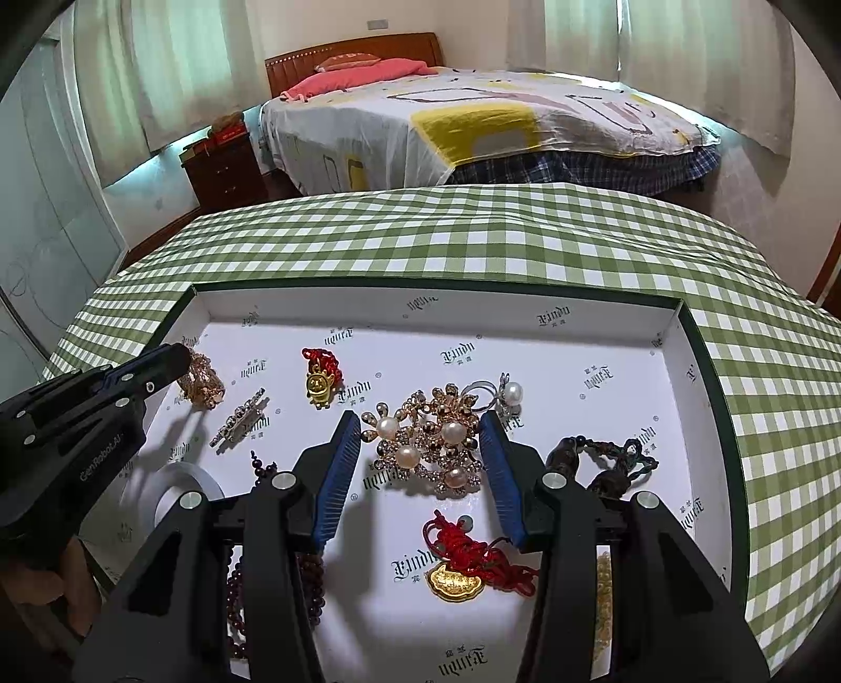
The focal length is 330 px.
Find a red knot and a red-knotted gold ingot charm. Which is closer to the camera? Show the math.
Red knot: pixel (318, 381), depth ≈ 16.1 cm
Red-knotted gold ingot charm: pixel (458, 570), depth ≈ 9.9 cm
Comparison: 9.9 < 16.1
Closer: red-knotted gold ingot charm
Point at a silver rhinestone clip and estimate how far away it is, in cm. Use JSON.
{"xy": [239, 418], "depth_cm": 15.2}
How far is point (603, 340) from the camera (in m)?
0.167
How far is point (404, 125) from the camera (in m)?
0.368
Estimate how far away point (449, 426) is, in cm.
12.4
